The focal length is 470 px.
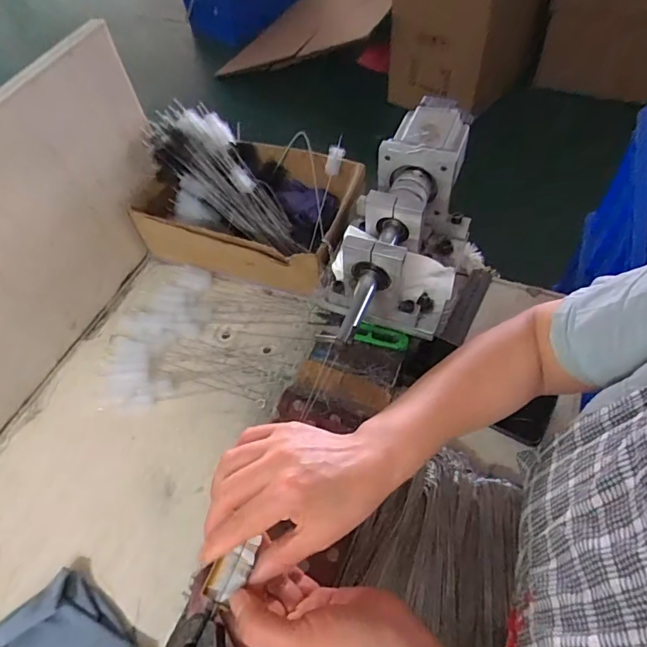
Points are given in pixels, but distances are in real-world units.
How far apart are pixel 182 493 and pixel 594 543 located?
0.394 meters

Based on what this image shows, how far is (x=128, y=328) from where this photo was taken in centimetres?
61.5

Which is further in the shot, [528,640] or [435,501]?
[435,501]

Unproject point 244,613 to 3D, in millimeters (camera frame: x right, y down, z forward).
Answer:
(-49, 178, 288)

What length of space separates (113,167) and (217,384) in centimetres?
31.4

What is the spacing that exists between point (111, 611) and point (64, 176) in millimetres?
475

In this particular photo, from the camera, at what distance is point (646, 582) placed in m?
0.220

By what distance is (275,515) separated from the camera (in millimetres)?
292

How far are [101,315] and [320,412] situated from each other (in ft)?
1.212

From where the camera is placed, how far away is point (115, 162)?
608 mm

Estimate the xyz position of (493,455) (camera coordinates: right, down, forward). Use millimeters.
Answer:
(181, 140, 498)

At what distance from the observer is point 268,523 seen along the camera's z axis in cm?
29.2

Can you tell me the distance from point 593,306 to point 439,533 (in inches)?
9.66

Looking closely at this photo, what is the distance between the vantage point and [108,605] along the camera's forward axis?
0.443 metres

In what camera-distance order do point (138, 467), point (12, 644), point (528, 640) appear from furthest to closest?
point (138, 467)
point (12, 644)
point (528, 640)

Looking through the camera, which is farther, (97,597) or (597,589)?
(97,597)

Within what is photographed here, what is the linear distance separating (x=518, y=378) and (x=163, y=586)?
0.386m

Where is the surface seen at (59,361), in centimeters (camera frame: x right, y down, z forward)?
(-34.4, 4.9, 61.2)

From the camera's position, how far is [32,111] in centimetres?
50.0

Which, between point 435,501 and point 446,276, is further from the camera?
point 446,276

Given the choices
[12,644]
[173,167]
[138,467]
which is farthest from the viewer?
[173,167]

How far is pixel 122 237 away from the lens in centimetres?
65.7

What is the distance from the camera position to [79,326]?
2.069 ft
